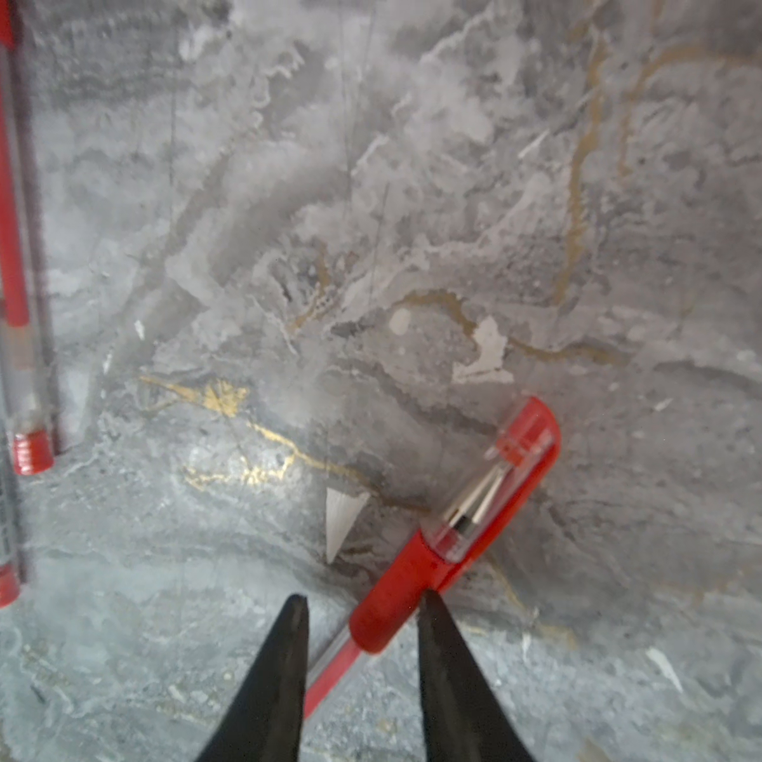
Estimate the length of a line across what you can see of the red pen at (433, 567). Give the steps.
Physical size ≈ 1.3 cm
Edges: (406, 544), (452, 583)
Size in the image = √((452 - 406)² + (583 - 544)²) = 60 px
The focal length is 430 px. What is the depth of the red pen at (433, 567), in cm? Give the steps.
Distance = focal length × physical size / size in the image = 430 × 1.3 / 60 = 9.3 cm
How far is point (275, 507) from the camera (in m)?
0.104
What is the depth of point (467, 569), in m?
0.101
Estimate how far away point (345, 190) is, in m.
0.086
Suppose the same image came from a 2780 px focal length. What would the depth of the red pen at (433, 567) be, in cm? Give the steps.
Distance = focal length × physical size / size in the image = 2780 × 1.3 / 60 = 60.2 cm
